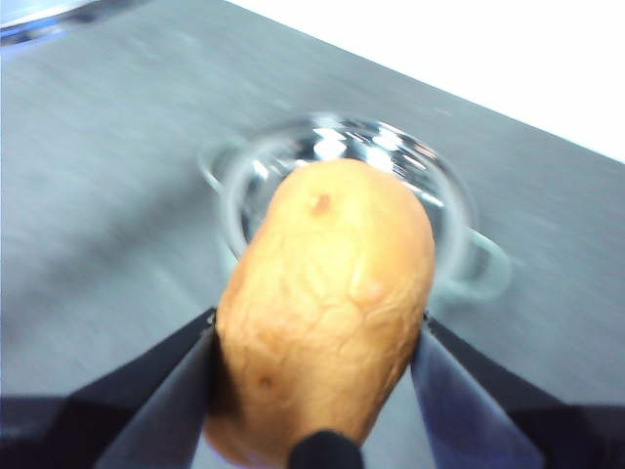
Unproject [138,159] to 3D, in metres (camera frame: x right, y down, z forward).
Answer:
(-0.255, -0.103, 0.619)

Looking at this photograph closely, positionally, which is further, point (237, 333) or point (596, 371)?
point (596, 371)

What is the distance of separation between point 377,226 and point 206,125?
62.3cm

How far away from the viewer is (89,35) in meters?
0.793

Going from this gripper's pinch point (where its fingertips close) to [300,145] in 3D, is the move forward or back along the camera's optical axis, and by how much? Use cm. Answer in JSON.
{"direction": "forward", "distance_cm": 34.2}

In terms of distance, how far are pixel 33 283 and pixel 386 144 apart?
1.378 ft

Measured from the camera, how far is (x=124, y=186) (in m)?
0.587

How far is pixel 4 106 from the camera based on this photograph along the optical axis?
2.182 ft

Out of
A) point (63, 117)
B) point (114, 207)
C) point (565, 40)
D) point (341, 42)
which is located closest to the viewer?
point (114, 207)

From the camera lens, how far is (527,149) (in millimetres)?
681

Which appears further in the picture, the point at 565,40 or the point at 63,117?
the point at 63,117

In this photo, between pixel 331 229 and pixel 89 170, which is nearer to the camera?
pixel 331 229

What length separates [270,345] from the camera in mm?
94

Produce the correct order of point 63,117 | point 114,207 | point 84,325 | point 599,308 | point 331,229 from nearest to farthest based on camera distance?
point 331,229, point 84,325, point 599,308, point 114,207, point 63,117

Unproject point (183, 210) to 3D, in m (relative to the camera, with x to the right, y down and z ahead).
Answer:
(-0.178, -0.029, 0.570)

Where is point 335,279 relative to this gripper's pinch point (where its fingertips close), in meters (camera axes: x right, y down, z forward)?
(0.003, -0.016, -0.040)

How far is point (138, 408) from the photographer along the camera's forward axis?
77 mm

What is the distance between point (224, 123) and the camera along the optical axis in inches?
26.62

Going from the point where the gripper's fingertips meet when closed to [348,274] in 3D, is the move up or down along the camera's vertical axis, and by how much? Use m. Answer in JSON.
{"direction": "up", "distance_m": 0.017}

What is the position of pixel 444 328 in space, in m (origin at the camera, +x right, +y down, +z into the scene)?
(0.034, 0.026, 0.121)

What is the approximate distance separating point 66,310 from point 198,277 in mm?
140

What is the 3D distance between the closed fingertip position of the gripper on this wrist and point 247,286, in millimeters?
38

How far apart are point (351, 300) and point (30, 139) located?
0.695 m

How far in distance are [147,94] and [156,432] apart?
0.715m

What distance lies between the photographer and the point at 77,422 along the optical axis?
0.060m

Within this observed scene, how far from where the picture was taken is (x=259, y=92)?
2.391 ft

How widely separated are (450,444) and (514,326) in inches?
17.45
